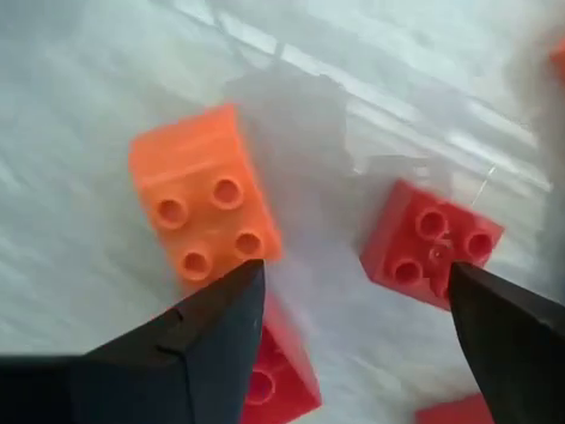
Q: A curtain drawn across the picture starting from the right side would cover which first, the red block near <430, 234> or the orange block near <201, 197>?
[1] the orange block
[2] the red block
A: 2
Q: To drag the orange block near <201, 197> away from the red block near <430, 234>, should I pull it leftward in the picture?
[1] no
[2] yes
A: 2
